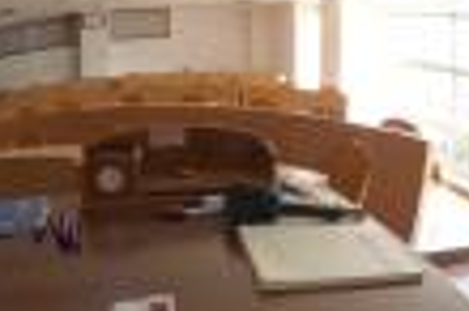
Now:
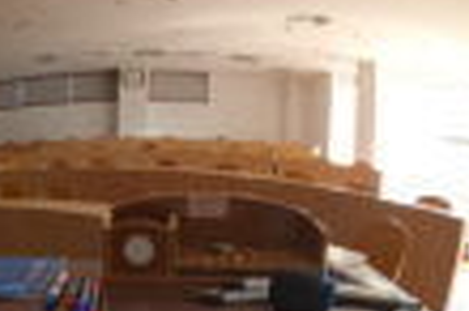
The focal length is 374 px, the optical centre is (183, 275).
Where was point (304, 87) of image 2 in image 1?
[268, 16]
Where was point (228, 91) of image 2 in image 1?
[190, 25]
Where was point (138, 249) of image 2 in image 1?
[109, 178]
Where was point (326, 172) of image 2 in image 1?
[291, 98]
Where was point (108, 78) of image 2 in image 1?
[68, 22]
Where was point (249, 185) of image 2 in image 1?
[214, 114]
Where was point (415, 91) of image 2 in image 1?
[381, 20]
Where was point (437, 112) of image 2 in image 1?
[403, 40]
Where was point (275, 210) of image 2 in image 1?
[230, 136]
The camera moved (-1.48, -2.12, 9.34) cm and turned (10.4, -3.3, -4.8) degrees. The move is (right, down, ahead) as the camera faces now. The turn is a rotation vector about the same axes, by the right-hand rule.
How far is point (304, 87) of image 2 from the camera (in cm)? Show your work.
Match in image 1: (268, 16)
Lens distortion: too large to triangulate
Depth: about 662.1 cm
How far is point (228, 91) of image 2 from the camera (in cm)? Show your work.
Match in image 1: (190, 25)
Lens distortion: too large to triangulate
Depth: about 674.8 cm
